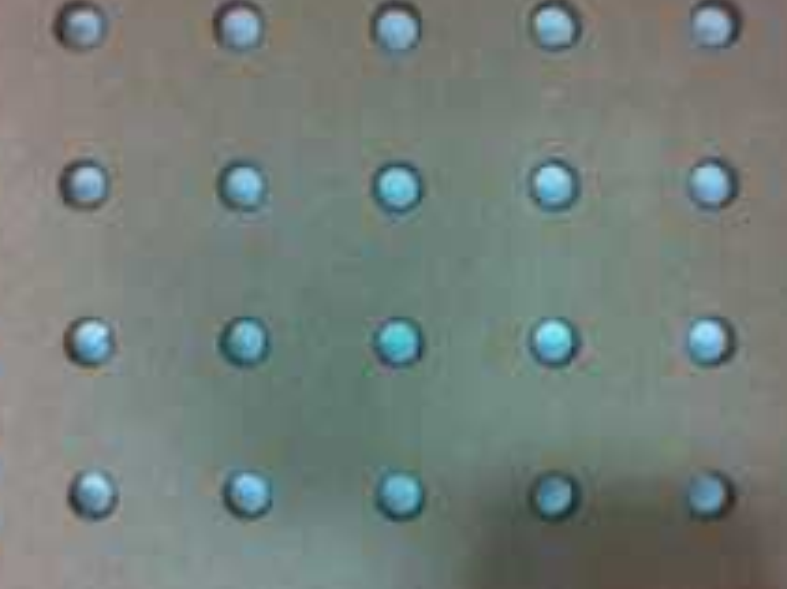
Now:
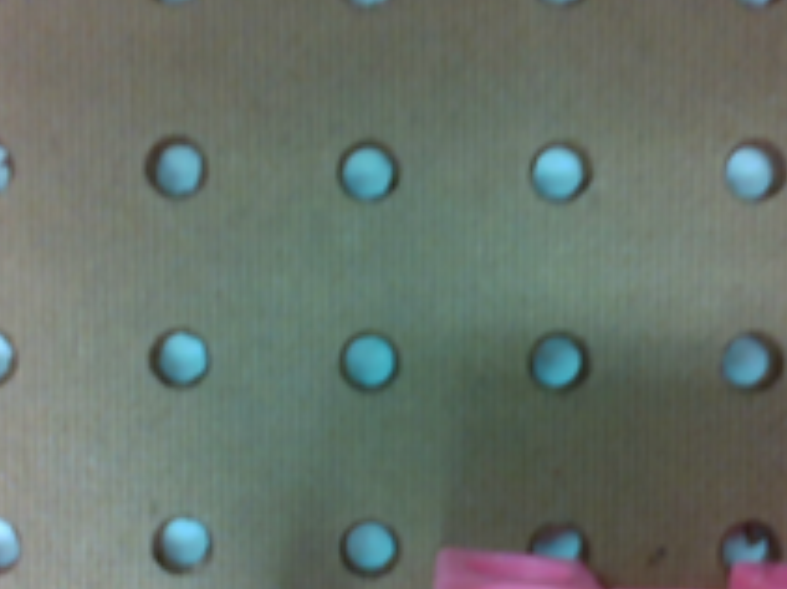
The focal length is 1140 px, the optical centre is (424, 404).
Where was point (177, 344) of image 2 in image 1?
[244, 482]
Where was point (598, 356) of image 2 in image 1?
[586, 490]
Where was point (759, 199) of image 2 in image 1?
[714, 363]
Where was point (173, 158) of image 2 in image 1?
[241, 333]
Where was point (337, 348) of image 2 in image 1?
[374, 485]
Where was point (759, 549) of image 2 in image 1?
out of view
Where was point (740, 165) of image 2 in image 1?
[699, 336]
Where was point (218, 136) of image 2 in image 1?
[277, 317]
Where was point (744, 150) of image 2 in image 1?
[702, 324]
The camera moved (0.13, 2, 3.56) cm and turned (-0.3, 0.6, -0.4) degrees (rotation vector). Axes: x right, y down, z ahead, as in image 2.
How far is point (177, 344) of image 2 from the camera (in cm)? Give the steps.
In image 1: (244, 482)
Lens distortion: small
Without the rotation = (244, 482) rotated by (0.3, -0.6, 0.4) degrees = (231, 475)
Parallax in y = 475 − 344 = 131 px
Pixels from centre = 475 − 404 = 71 px
Depth = (focal length × move down − pixels from centre × move ahead) ÷ parallax = (1140 × 2 − 71 × 3.56) ÷ 131 = (2280 − 252.76) ÷ 131 = 2027.24 ÷ 131 = 15.5 cm
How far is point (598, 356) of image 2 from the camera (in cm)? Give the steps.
In image 1: (586, 490)
Lens distortion: small
Without the rotation = (586, 490) rotated by (0.3, -0.6, 0.4) degrees = (573, 485)
Parallax in y = 485 − 356 = 129 px
Pixels from centre = 485 − 404 = 81 px
Depth = (focal length × move down − pixels from centre × move ahead) ÷ parallax = (1140 × 2 − 81 × 3.56) ÷ 129 = (2280 − 288.36) ÷ 129 = 1991.64 ÷ 129 = 15.4 cm
